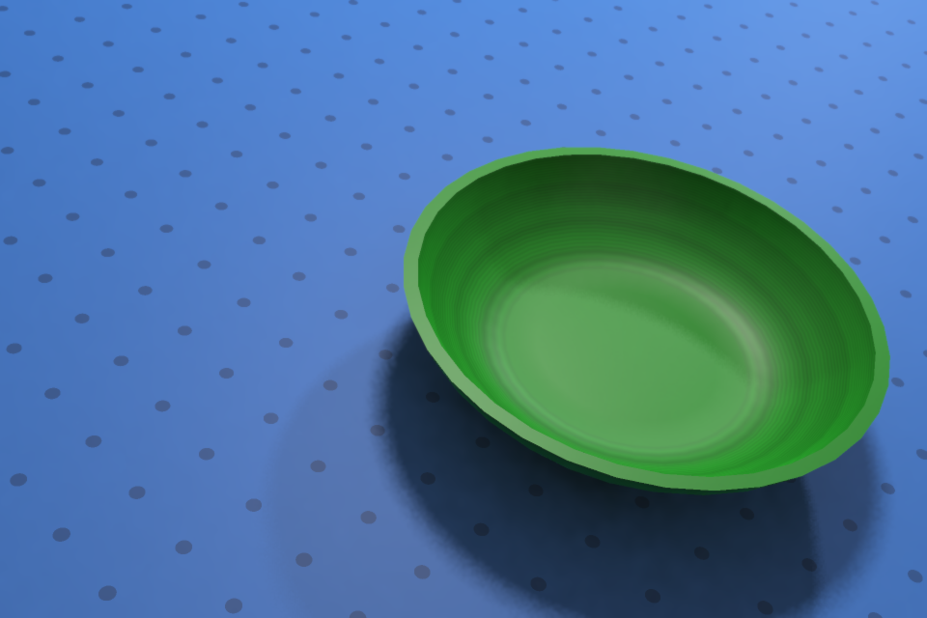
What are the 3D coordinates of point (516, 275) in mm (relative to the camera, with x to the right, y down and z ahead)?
(12, -8, 258)

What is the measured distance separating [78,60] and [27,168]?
0.160 feet

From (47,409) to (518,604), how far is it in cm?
9.7

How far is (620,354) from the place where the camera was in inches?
9.65

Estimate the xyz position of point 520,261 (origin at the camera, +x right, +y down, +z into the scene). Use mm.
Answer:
(13, -11, 260)

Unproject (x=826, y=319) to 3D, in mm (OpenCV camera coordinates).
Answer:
(79, 2, 248)

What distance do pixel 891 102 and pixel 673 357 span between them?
0.507ft

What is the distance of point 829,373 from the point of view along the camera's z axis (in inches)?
9.37

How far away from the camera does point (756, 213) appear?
264 millimetres

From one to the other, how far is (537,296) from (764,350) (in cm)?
5.2

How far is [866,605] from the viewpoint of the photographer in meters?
0.212

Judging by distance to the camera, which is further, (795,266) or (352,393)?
(795,266)

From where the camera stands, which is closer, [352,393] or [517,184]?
[352,393]

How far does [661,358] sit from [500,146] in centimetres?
8.5

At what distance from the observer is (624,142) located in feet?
1.026

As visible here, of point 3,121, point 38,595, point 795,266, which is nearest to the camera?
point 38,595

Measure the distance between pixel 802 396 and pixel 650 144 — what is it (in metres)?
0.102

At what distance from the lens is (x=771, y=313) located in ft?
0.841

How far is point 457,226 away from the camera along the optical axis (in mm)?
250

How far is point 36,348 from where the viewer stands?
228 millimetres

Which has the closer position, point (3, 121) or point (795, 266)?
point (795, 266)

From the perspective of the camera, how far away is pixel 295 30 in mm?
331

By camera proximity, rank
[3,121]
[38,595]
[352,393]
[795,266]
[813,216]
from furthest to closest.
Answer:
[813,216] → [3,121] → [795,266] → [352,393] → [38,595]
